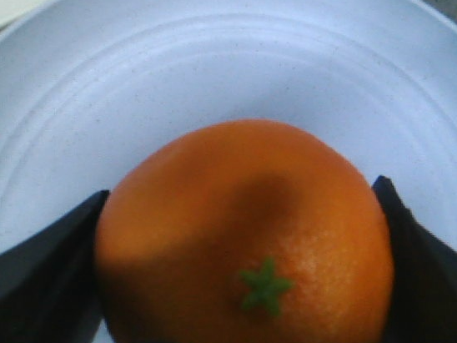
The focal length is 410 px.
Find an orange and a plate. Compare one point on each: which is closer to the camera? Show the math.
Orange: pixel (247, 194), depth ~ 8.6 cm
Plate: pixel (173, 46), depth ~ 17.1 cm
Depths: 8.6 < 17.1
Closer: orange
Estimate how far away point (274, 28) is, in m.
0.175
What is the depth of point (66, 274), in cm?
8.3
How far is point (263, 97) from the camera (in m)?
0.172
